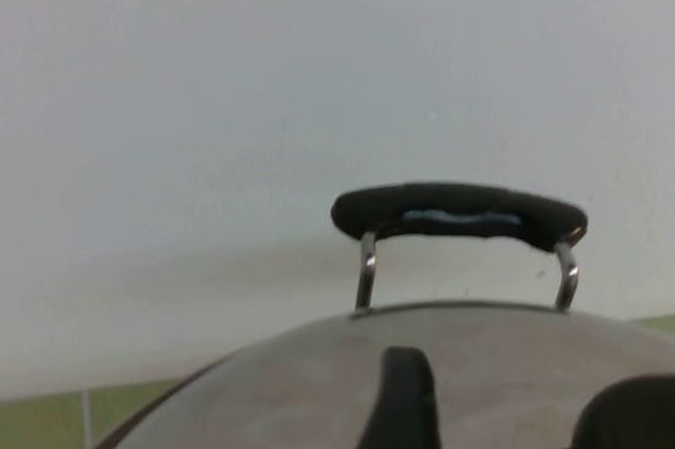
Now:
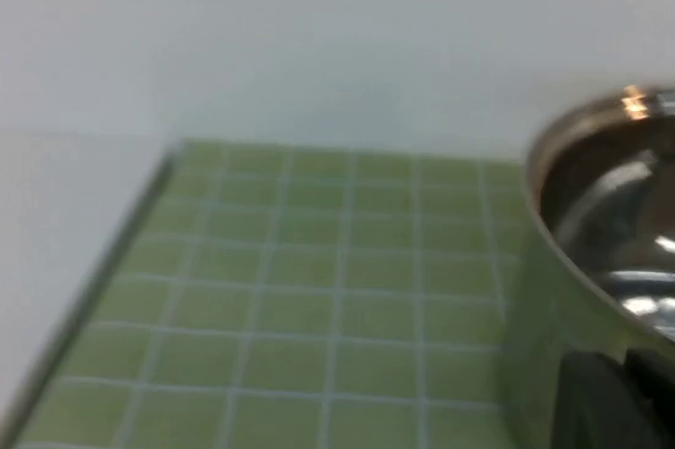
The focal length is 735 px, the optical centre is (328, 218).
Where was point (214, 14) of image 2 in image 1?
out of view
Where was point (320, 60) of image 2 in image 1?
out of view
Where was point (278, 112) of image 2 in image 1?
out of view
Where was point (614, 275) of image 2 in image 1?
out of view
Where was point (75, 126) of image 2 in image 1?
out of view
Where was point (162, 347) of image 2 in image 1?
out of view
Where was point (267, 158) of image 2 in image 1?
out of view
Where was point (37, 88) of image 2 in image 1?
out of view
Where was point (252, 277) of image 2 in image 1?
out of view
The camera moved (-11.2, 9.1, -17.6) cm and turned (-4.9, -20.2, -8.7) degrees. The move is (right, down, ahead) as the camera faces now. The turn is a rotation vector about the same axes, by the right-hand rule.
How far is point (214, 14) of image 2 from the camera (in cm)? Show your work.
Same point in image 1: out of view, so can't triangulate
Depth ≈ 55.6 cm
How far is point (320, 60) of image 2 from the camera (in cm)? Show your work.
Same point in image 1: out of view, so can't triangulate
Depth ≈ 57.3 cm
